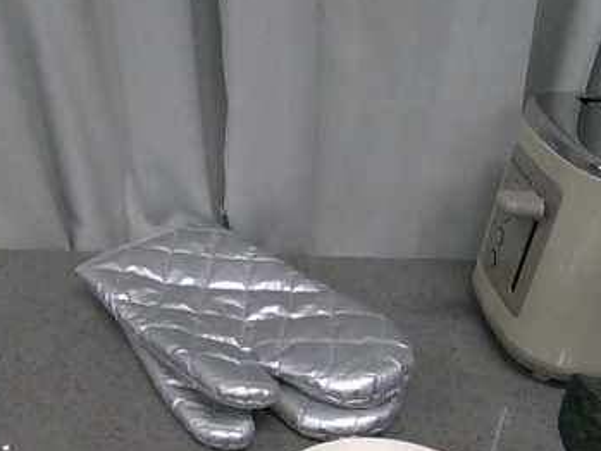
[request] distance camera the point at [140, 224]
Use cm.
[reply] It's about 66.0cm away.
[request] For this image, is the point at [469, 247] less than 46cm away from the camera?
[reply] no
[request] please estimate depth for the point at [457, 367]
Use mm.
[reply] Around 571mm.
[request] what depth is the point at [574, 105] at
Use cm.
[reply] Approximately 57.7cm.
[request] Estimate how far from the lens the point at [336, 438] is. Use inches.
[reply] Its depth is about 18.8in.
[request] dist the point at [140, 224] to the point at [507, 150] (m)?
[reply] Best guess: 0.345m.
